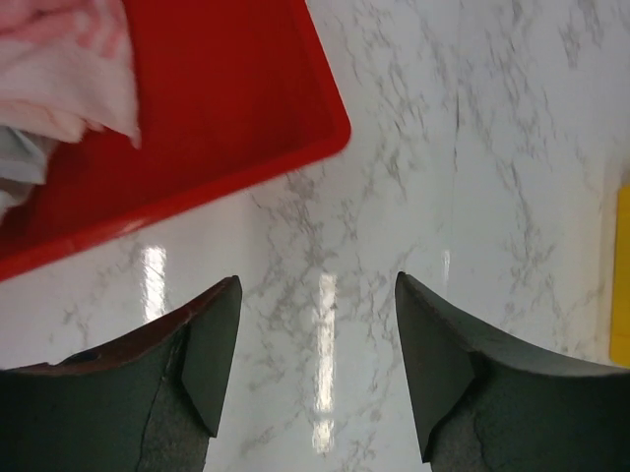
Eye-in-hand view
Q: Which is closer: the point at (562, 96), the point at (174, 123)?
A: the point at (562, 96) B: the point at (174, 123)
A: B
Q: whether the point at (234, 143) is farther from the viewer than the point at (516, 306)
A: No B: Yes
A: A
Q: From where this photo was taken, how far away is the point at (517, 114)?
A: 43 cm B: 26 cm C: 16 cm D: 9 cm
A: A
